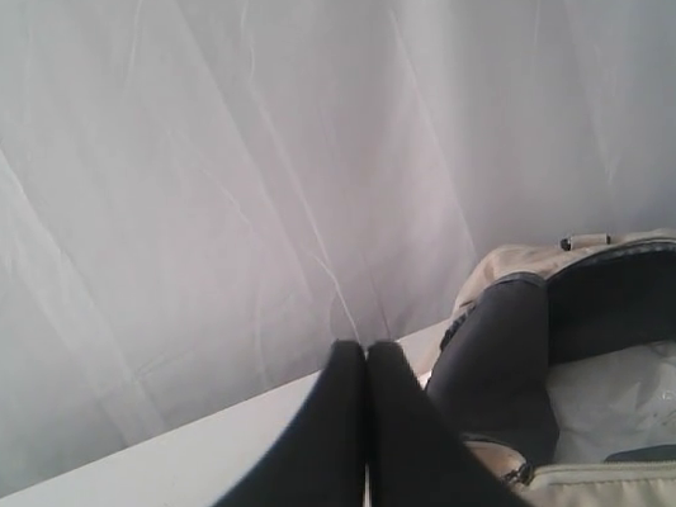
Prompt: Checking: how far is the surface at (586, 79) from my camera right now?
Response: 87 cm

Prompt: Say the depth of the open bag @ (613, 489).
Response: 34 cm

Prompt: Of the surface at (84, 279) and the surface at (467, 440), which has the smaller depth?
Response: the surface at (467, 440)

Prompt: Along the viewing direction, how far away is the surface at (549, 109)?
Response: 88 cm

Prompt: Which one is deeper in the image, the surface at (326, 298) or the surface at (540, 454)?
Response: the surface at (326, 298)

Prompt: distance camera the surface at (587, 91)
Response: 88 cm

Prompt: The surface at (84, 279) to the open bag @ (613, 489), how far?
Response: 70 cm

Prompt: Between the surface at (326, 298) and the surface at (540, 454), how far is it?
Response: 47 cm

